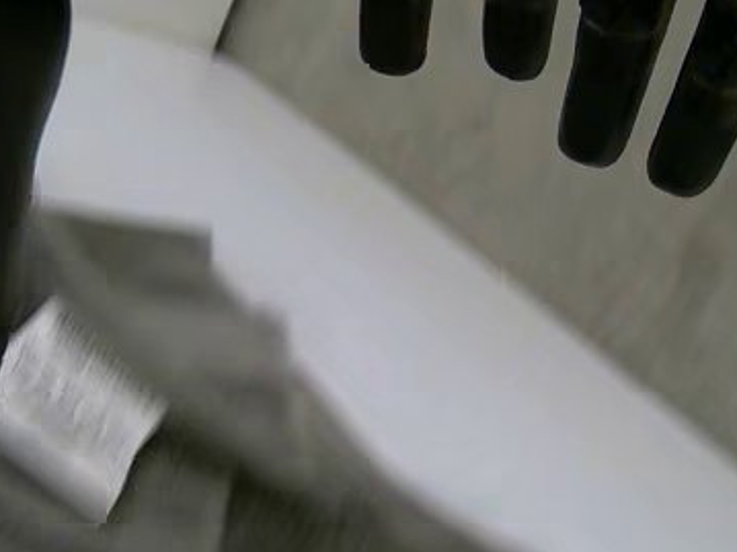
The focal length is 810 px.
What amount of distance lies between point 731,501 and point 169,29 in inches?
28.50

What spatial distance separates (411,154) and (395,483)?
0.49 m

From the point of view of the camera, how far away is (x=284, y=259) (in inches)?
20.77

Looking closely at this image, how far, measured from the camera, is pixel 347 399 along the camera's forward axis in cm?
40.8

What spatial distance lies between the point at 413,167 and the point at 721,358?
1.099 feet

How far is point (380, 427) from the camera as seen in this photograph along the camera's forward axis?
397 mm

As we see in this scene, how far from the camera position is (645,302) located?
0.65 m

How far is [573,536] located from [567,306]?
1.052ft

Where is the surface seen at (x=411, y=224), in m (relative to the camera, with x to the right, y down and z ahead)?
(0.039, -0.045, 0.733)

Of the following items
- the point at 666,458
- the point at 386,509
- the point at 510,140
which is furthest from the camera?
the point at 510,140

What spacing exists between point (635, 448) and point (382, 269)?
216 mm

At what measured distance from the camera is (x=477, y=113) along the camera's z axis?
0.75 meters

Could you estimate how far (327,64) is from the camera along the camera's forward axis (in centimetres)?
86.9

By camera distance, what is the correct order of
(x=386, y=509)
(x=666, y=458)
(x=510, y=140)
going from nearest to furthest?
(x=386, y=509), (x=666, y=458), (x=510, y=140)

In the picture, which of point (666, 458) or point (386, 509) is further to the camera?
point (666, 458)

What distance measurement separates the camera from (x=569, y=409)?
0.54 m

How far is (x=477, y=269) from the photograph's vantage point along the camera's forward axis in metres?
0.71

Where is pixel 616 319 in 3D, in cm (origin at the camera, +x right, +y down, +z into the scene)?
(20.3, 3.6, 66.2)

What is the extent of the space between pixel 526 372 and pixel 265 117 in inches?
15.56

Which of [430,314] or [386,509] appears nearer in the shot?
[386,509]

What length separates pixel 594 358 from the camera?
2.140 feet

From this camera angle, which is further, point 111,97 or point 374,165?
point 374,165

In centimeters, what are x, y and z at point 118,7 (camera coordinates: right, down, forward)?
(-25.6, -27.3, 84.9)
